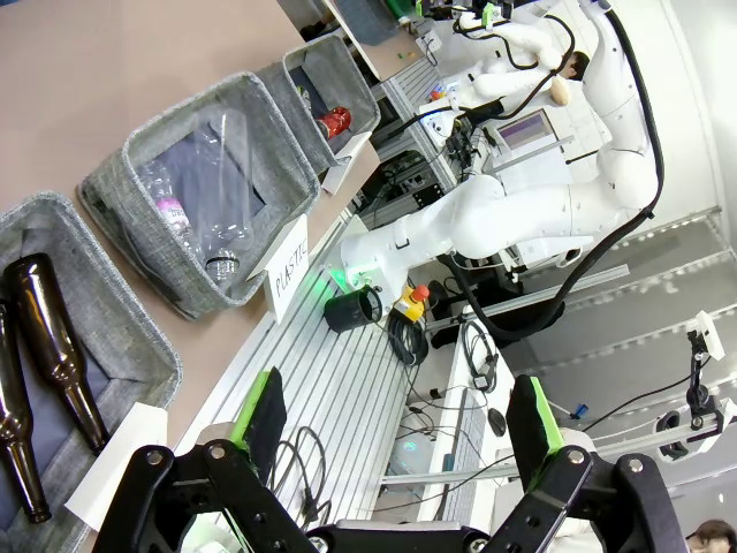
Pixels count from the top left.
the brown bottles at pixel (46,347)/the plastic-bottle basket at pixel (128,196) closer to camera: The brown bottles.
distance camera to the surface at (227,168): 23.0 inches.
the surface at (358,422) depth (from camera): 35.2 inches.
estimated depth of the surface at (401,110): 71.5 inches.
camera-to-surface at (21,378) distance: 10.7 inches.
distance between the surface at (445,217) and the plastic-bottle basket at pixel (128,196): 25.3 inches.
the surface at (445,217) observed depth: 33.9 inches.
